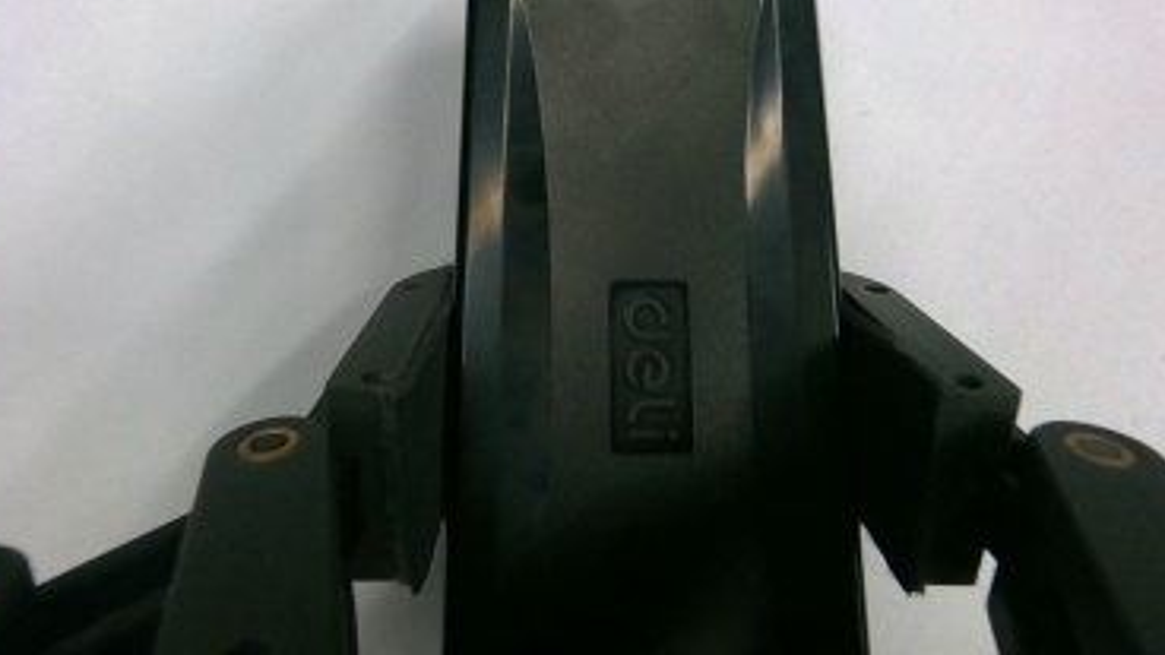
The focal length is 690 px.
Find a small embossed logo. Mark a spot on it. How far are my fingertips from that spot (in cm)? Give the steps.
Where the fingertips would meet: pixel (635, 321), depth ~ 11.4 cm
Small embossed logo: pixel (647, 305), depth ~ 7.9 cm
Ahead = object depth - fingertip depth = 7.9 - 11.4 = -3.5 cm
Right of the fingertips ~ -0.1 cm
Down from the fingertips ~ -0.4 cm
Straight-line distance = sqrt(ahead**2 + right**2 + down**2) = sqrt((-3.5)**2 + (-0.1)**2 + (-0.4)**2) = 3.5 cm
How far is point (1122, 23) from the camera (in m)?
0.14
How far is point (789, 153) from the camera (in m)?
0.08
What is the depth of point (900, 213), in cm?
12.7
